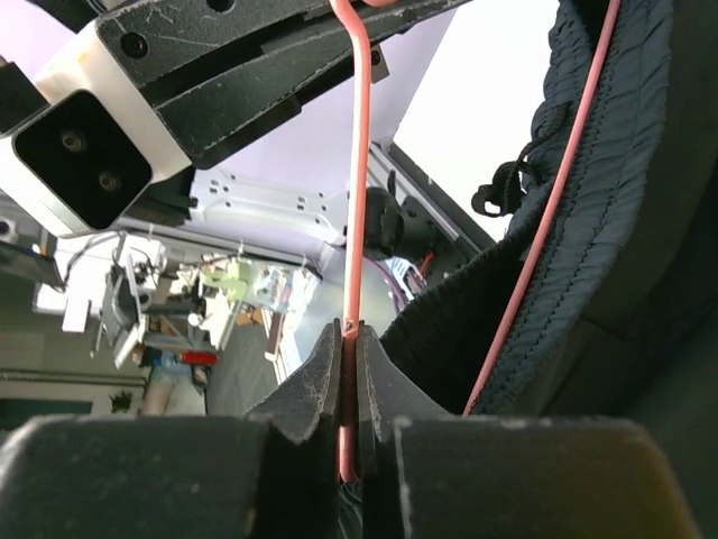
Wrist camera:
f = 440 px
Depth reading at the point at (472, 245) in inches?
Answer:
around 23.0 in
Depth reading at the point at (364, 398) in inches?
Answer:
around 3.3 in
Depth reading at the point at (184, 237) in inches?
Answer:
around 32.7 in
